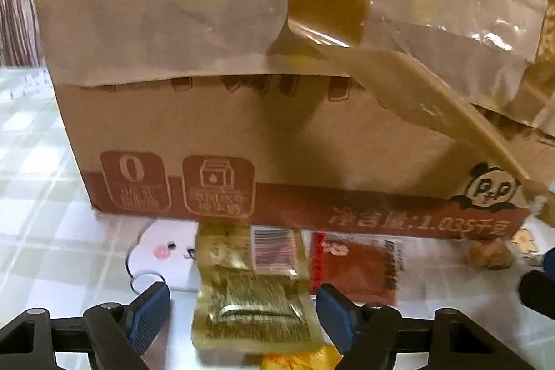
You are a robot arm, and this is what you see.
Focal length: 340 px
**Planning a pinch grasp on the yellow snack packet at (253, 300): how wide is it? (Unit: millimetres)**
To grasp the yellow snack packet at (253, 300), the gripper must open about 51 mm.

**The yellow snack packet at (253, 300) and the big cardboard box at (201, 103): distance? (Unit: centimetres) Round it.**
The actual distance between the yellow snack packet at (253, 300) and the big cardboard box at (201, 103) is close to 9 cm.

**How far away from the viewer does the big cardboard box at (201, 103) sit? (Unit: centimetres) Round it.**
The z-distance from the camera to the big cardboard box at (201, 103) is 14 cm.

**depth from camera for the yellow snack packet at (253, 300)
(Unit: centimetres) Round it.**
The yellow snack packet at (253, 300) sits 15 cm from the camera.

